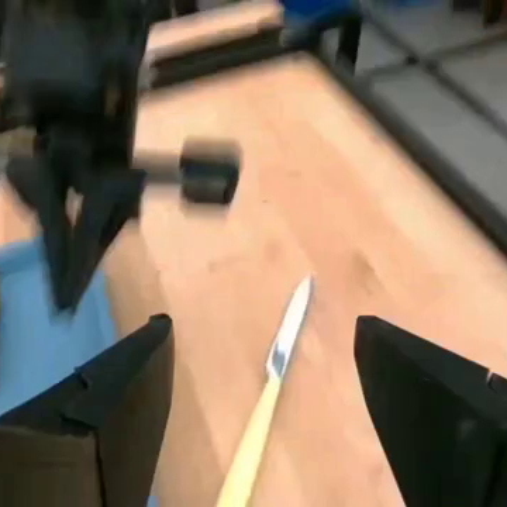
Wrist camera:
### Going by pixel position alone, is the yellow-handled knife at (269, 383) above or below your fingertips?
The yellow-handled knife at (269, 383) appears below the fingertips in the picture.

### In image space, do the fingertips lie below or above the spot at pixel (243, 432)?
In the 2D image, the fingertips are above the spot at pixel (243, 432).

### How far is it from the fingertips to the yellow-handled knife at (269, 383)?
Around 10.0 in, I'd say.

